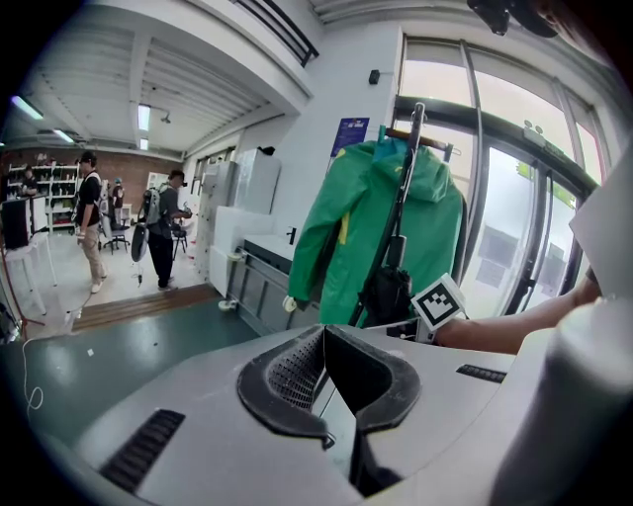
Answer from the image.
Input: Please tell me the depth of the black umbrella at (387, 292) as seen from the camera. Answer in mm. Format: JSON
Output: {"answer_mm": 283}
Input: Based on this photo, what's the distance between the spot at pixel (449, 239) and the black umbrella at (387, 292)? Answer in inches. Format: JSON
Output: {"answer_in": 12.2}
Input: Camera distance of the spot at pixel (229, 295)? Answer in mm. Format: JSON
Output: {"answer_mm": 1517}
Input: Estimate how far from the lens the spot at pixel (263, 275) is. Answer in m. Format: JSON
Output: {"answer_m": 1.246}
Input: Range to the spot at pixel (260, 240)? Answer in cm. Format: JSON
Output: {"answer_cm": 142.3}
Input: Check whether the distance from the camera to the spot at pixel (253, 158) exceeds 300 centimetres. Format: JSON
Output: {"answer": false}
